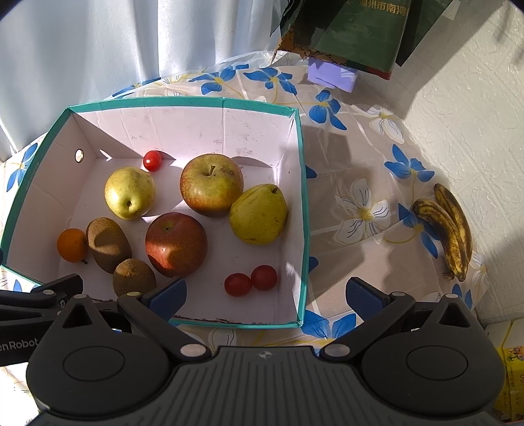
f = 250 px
**The red apple @ (x=175, y=237) should sit in the middle of the final image. Trimming is not allowed, only adding canvas: which side, left or right?
[1] left
[2] right**
[1]

**Turning the picture a quarter turn counterclockwise, is the pear @ (x=259, y=213) then above or below the red apple @ (x=175, y=237)?
[1] above
[2] below**
[1]

**A tight bounding box around the pear @ (x=259, y=213) must grow to also include the orange fruit @ (x=71, y=243). Which side edge has to be pushed outward, the right or left one?
[1] right
[2] left**
[2]

